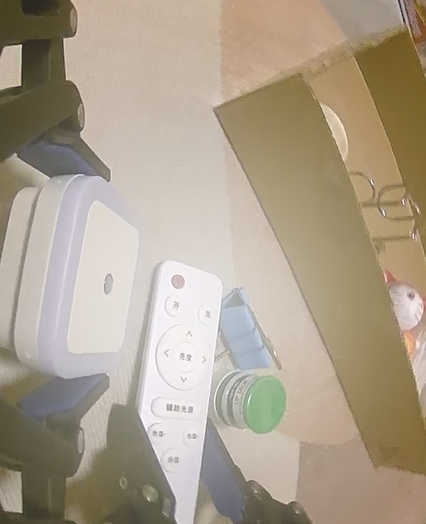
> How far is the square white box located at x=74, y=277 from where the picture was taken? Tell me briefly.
11.9 centimetres, roughly.
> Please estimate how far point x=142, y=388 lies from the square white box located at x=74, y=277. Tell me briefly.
Roughly 8.6 centimetres in a straight line.
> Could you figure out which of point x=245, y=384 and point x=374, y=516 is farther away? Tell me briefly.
Point x=374, y=516 is further away.
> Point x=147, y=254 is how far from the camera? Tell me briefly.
Somewhere near 20.9 centimetres.
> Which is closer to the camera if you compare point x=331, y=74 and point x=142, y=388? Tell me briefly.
The closer one is point x=142, y=388.
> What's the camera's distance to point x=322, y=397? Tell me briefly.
Approximately 30.3 centimetres.
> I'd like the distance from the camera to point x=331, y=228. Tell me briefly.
Depth: 23.9 centimetres.
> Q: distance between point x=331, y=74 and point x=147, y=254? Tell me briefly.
Around 24.2 centimetres.
